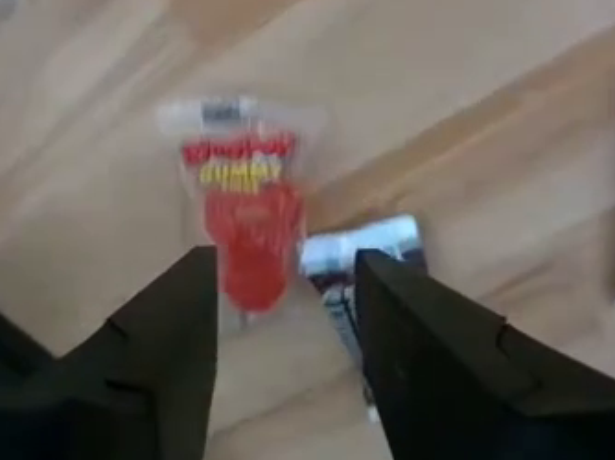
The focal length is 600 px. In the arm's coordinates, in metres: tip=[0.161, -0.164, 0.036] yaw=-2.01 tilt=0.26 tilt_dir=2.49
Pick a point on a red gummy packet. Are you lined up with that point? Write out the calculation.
Red gummy packet: pixel (242, 137)
Spot straight below the gripper: (285, 150)
Offset right in the image ≈ -0.011 m
Offset up in the image ≈ 0.003 m
Image right, in the arm's axes = (cos(yaw), sin(yaw)) = (cos(-2.01), sin(-2.01)) = (-0.425, -0.905)
Image up, in the arm's axes = (-sin(yaw), cos(yaw)) = (0.905, -0.425)
Move = offset right × image right + offset up × image up = -0.011 × (-0.425, -0.905) + 0.003 × (0.905, -0.425) = (0.007, 0.009) m
Target = tip + move = (0.161, -0.164) + (0.007, 0.009) = (0.168, -0.155) m
Distance to move = √(0.007² + 0.009²) = 0.011 m
Lined up (within 0.02 m)? 0.011 < 0.02, so yes
